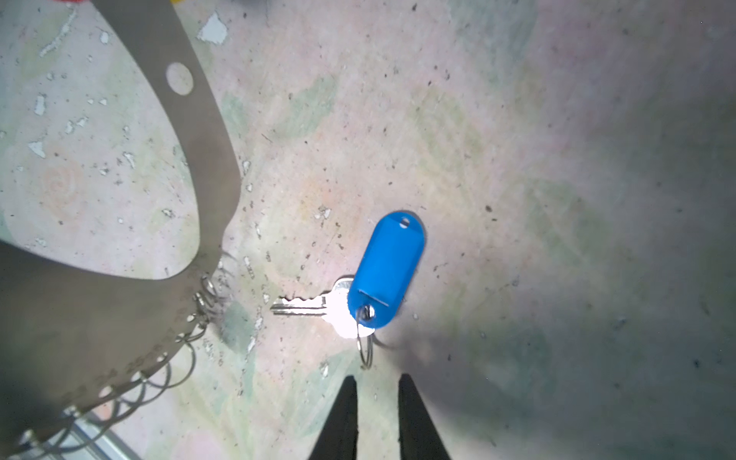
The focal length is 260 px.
| the spot at x=441, y=309 compared to the spot at x=84, y=61, nearer | The spot at x=441, y=309. |
| the spot at x=352, y=294-the spot at x=202, y=271 closer to camera | The spot at x=352, y=294. |
| far object the spot at x=99, y=194 vs the spot at x=474, y=56 | The spot at x=99, y=194. |
| camera range to the spot at x=174, y=436 | 5.9 inches. |
| the spot at x=441, y=309 to the spot at x=174, y=436 dist | 6.7 inches. |
| range the spot at x=99, y=194 to the spot at x=84, y=61 | 2.7 inches. |
| 3D distance between the spot at x=474, y=56 and the spot at x=202, y=271 | 6.1 inches. |
